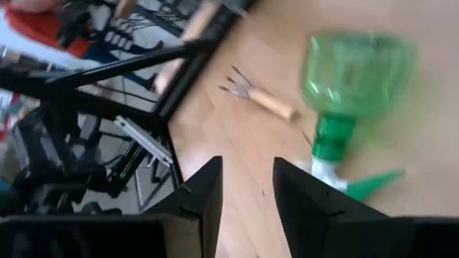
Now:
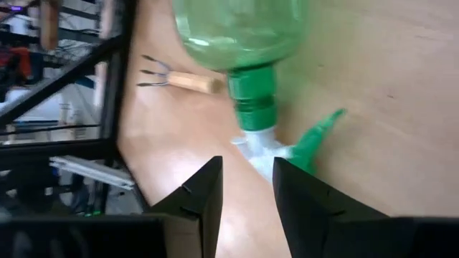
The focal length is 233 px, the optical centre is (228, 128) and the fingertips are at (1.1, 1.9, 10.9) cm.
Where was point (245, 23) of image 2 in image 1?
[350, 83]
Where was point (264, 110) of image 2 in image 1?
[334, 149]
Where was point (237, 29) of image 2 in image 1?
[342, 86]
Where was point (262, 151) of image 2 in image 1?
[322, 177]
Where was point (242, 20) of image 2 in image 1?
[348, 80]
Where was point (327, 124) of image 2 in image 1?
[382, 177]
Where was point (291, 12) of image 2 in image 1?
[382, 89]
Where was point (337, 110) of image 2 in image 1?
[393, 169]
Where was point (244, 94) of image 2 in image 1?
[326, 132]
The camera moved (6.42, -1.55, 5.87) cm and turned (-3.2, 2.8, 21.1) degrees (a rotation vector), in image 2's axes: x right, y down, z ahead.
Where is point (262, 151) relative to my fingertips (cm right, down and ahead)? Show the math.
Match in image 1: (322, 177)
Lens distortion: small
Corrected for the turn = (322, 177) rotated by (3.2, -2.8, -21.1) degrees = (317, 129)
Shift in x = 317 − 262 = 55 px
Pixels from centre = 317 − 228 = 89 px
Depth = (focal length × move right − pixels from centre × move ahead) ÷ shift = (233 × 6.42 − 89 × 5.87) ÷ 55 = (1495.86 − 522.43) ÷ 55 = 973.43 ÷ 55 = 17.7 cm
Right of the camera = (x − centre x) × depth ÷ focal length = (262 − 228) × 17.7 ÷ 233 = 2.6 cm
Down from the camera = (y − centre y) × depth ÷ focal length = (151 − 128) × 17.7 ÷ 233 = 1.7 cm
From the fingertips = (right, down, depth) − fingertips = (2.6, 1.7, 17.7) − (1.1, 1.9, 10.9) = (1.5, -0.2, 6.8) cm
Would the fingertips close on that exact spot? no
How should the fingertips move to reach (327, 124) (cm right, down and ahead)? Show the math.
Match in image 1: (382, 177)
Lens distortion: small
Corrected for the turn = (382, 177) rotated by (3.2, -2.8, -21.1) degrees = (371, 108)
Shift in x = 371 − 327 = 44 px
Pixels from centre = 371 − 228 = 143 px
Depth = (focal length × move right − pixels from centre × move ahead) ÷ shift = (233 × 6.42 − 143 × 5.87) ÷ 44 = (1495.86 − 839.41) ÷ 44 = 656.45 ÷ 44 = 14.9 cm
Right of the camera = (x − centre x) × depth ÷ focal length = (327 − 228) × 14.9 ÷ 233 = 6.3 cm
Down from the camera = (y − centre y) × depth ÷ focal length = (124 − 128) × 14.9 ÷ 233 = -0.3 cm
From the fingertips = (right, down, depth) − fingertips = (6.3, -0.3, 14.9) − (1.1, 1.9, 10.9) = (5.2, -2.2, 4.0) cm
Would the fingertips close on that exact spot? no
